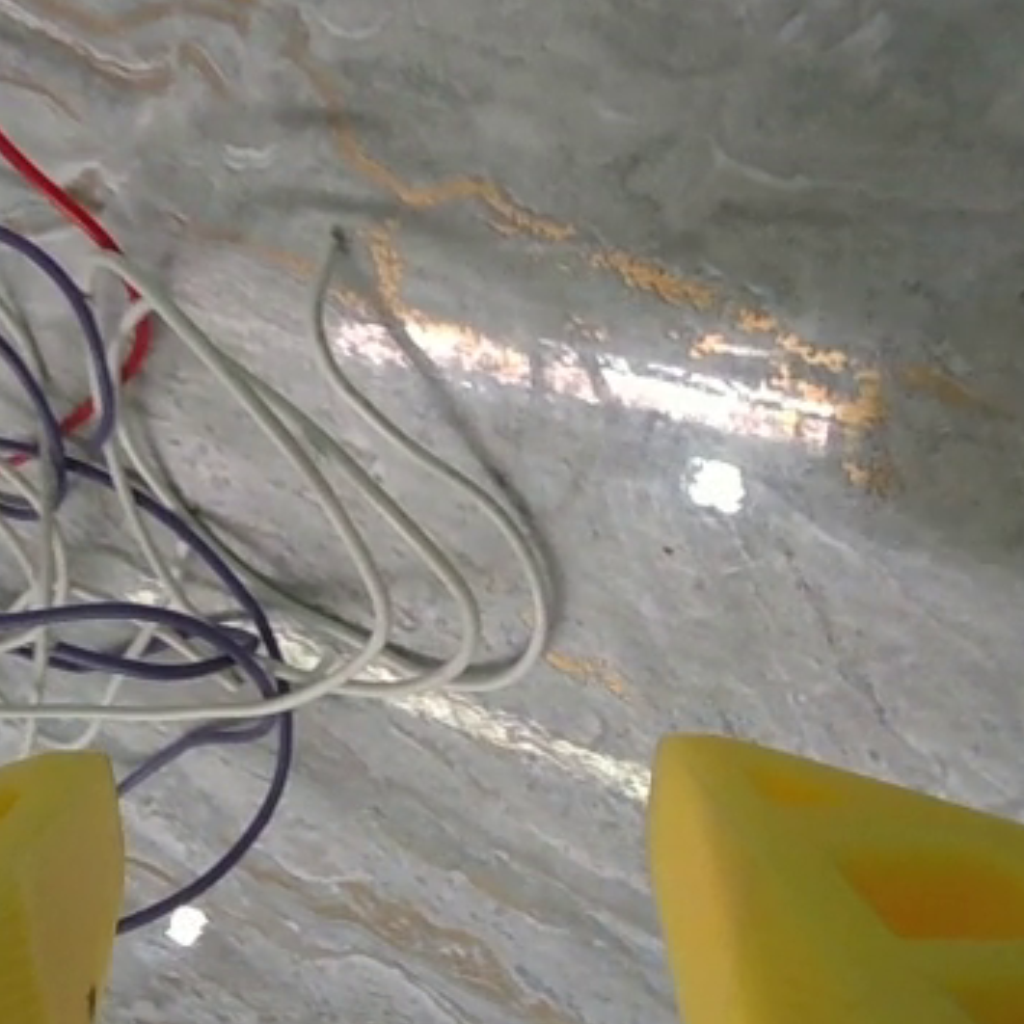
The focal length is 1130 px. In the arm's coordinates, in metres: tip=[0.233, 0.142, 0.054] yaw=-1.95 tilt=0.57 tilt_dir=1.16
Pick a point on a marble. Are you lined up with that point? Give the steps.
Marble: pixel (776, 70)
Going straight down, the gripper lands at: (592, 545)
Error right in the image ≈ 0.014 m
Error up in the image ≈ 0.054 m
Image right, in the arm's axes = (cos(yaw), sin(yaw)) = (cos(-1.95), sin(-1.95)) = (-0.370, -0.929)
Image up, in the arm's axes = (-sin(yaw), cos(yaw)) = (0.929, -0.370)
Move = error right × image right + error up × image up = 0.014 × (-0.370, -0.929) + 0.054 × (0.929, -0.370) = (0.045, -0.033) m
New position = tip + move = (0.233, 0.142) + (0.045, -0.033) = (0.278, 0.109) m
Length of the move = √(0.045² + (-0.033)²) = 0.056 m
Lined up (within 0.02 m)? 0.056 ≥ 0.02, so no
